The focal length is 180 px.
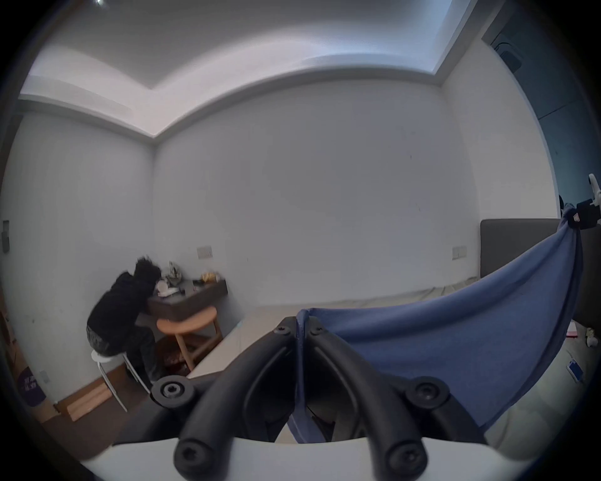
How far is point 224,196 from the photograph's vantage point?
1.38 meters

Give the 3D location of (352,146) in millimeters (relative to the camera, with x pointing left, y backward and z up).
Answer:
(-390, -1183, 715)

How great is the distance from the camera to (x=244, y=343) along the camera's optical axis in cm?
87.0

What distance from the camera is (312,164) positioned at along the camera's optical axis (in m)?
1.24

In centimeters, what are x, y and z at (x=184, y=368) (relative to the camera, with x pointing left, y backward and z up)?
(99.1, -104.1, -107.8)

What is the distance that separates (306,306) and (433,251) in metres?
1.08

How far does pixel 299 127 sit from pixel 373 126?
59.7cm

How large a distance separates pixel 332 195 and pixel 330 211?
0.386 feet

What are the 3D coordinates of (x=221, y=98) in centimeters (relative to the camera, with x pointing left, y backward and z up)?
(72.5, -117.1, 130.8)

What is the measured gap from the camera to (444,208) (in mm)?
1094

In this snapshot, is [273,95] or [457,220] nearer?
[457,220]

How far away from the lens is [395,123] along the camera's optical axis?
1.10m

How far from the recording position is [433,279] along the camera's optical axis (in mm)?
1150

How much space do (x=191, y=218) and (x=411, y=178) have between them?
6.282 ft

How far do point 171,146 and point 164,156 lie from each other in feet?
0.49

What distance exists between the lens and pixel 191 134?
4.601 feet

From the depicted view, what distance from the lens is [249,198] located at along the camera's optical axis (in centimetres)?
134.4

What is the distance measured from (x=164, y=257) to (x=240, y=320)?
108.3 cm

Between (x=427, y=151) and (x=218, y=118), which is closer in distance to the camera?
(x=427, y=151)

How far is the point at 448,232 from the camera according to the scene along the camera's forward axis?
110.3cm

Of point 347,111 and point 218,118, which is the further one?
point 218,118
